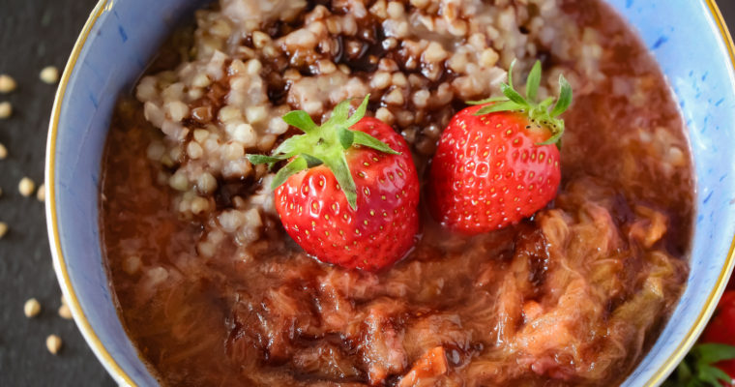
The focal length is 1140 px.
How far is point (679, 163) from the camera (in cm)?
27.5
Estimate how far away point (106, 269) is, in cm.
25.3
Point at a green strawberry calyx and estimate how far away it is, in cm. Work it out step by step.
Pixel: (323, 146)
Endpoints: (253, 163), (387, 144)
Apparent size = sqrt((387 - 253)^2 + (163 - 144)^2) = 135 px
Real size ≈ 2.8 cm
Depth = focal length * real size / apparent size = 1140 * 2.8 / 135 = 23.6 cm
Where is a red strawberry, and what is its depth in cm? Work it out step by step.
Pixel: (347, 189)
Endpoints: (303, 111), (390, 262)
Apparent size = sqrt((390 - 303)^2 + (262 - 111)^2) = 174 px
Real size ≈ 3.6 cm
Depth = focal length * real size / apparent size = 1140 * 3.6 / 174 = 23.6 cm
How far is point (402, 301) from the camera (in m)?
0.25
